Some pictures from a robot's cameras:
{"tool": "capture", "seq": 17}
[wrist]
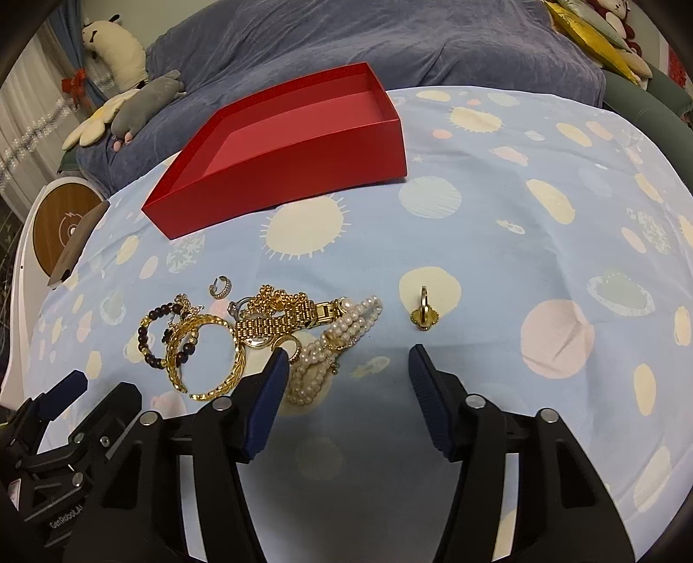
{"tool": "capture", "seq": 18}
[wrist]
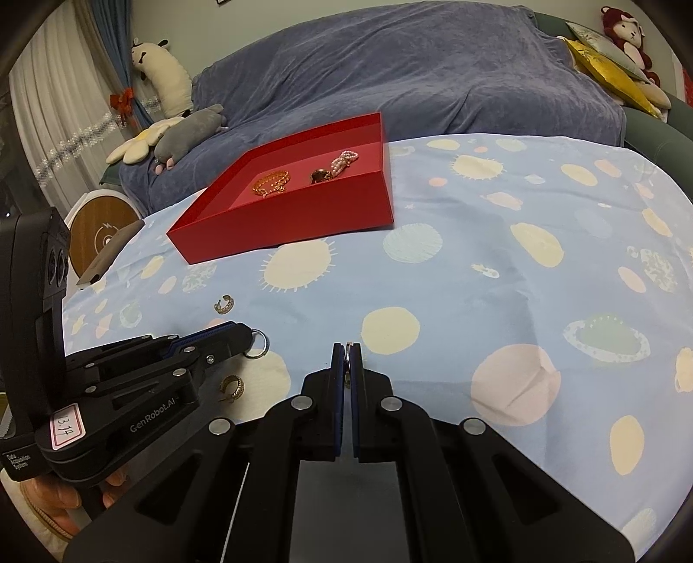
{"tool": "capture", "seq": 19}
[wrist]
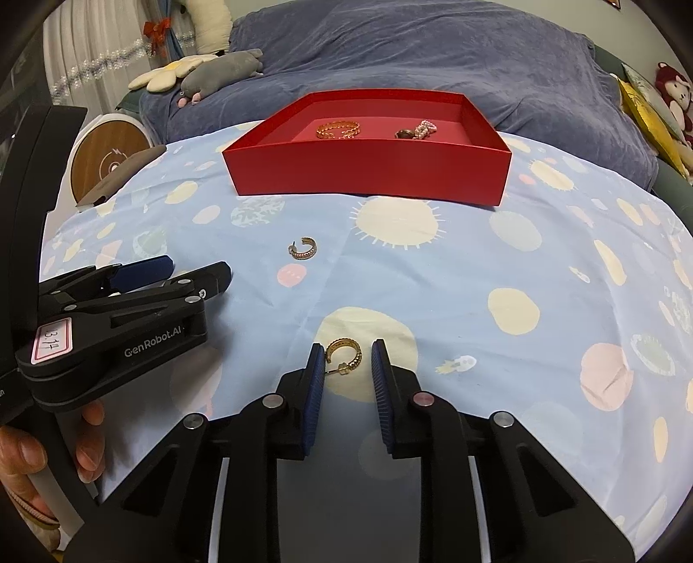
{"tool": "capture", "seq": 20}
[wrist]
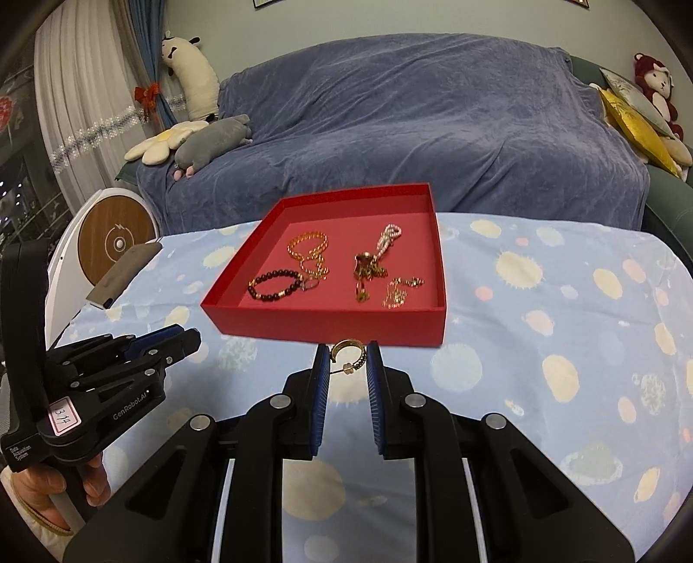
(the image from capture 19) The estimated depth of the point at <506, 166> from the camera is 6.2 inches.
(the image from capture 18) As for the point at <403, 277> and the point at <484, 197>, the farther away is the point at <484, 197>.
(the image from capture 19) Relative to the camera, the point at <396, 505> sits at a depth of 3.1 inches.
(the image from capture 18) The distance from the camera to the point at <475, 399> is 4.4 inches.
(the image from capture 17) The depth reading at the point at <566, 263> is 5.0 inches.
